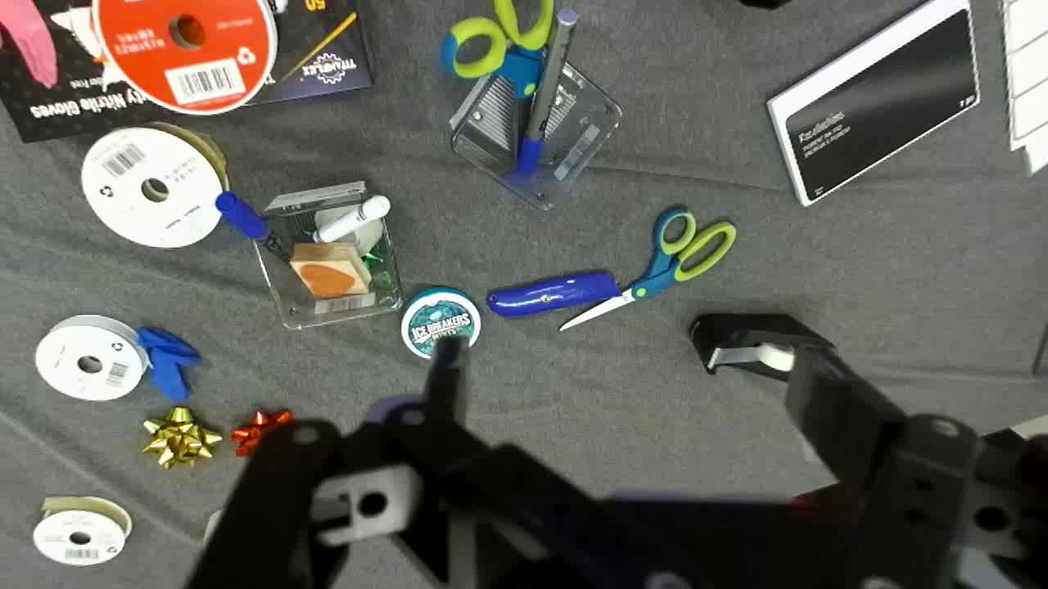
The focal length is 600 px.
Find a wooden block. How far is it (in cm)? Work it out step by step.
Pixel: (332, 272)
Opposite edges: (295, 271), (367, 269)
Size in the image = sqrt((367 - 295)**2 + (271 - 269)**2) = 72 px
True size ~ 5.7 cm
Depth = focal length * true size / size in the image = 600 * 5.7 / 72 = 47.5 cm
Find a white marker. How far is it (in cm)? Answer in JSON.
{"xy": [372, 209], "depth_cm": 44.1}
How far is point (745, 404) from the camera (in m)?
0.769
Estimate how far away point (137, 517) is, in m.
0.654
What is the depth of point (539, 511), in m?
0.084
